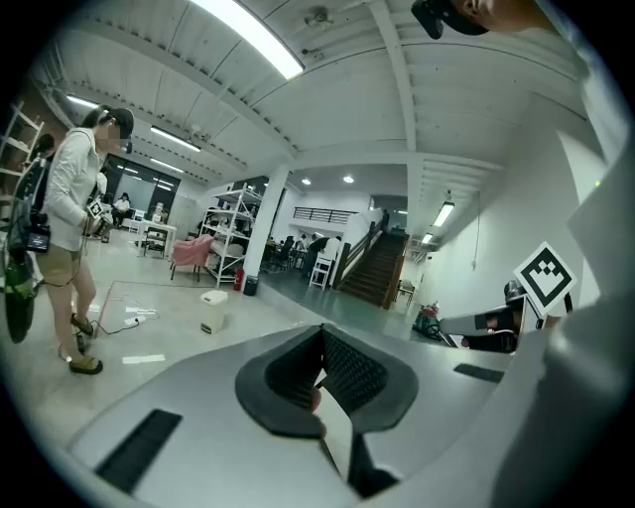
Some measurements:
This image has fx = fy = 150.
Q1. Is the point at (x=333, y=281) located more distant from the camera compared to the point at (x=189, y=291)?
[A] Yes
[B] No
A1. [A]

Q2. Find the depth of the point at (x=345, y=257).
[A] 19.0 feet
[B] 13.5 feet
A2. [B]

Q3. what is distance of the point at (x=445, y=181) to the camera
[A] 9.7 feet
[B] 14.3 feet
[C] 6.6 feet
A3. [C]

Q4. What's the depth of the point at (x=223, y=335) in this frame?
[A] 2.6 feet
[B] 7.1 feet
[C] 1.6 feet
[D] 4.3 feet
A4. [D]

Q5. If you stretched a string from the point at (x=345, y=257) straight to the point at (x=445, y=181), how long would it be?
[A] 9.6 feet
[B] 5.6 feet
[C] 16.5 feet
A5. [A]

